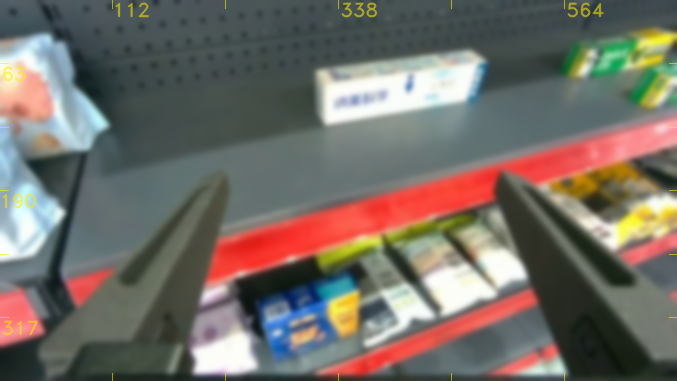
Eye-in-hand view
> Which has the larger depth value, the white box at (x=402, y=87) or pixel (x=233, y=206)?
The white box at (x=402, y=87) is farther.
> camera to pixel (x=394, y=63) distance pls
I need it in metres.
About 0.44 metres from the camera.
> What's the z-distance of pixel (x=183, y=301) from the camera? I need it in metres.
Roughly 0.09 metres.
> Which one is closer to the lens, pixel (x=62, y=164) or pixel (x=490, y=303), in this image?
Pixel (x=62, y=164) is closer to the camera.
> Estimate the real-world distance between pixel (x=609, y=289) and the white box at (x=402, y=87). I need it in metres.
Estimated: 0.39 metres.
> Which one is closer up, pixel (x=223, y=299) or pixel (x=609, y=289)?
pixel (x=609, y=289)
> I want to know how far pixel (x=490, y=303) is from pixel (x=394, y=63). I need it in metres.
It comes to 0.54 metres.
